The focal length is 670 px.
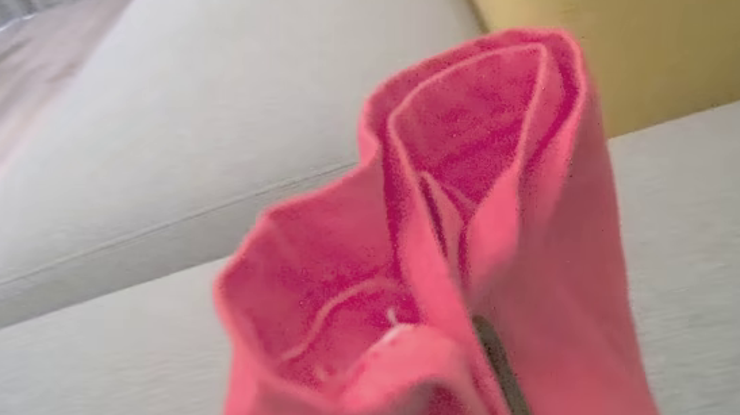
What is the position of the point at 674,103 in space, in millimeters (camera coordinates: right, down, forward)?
(218, -75, 471)

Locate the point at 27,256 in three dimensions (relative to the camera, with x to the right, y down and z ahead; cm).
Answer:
(-30.0, 4.5, 61.2)

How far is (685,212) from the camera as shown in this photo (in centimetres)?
30.5

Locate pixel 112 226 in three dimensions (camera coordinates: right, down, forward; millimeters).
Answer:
(-220, 18, 595)

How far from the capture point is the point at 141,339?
37.8 cm

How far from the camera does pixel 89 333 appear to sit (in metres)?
0.41

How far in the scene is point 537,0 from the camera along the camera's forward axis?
47.6cm

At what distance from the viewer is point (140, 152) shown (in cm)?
65.1

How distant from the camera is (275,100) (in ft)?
2.08

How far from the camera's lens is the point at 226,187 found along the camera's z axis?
57.7 cm

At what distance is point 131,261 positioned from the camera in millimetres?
583

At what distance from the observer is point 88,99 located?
83.1 cm

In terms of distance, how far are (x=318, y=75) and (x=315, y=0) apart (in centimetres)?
20.2

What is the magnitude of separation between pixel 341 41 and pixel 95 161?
0.27 metres
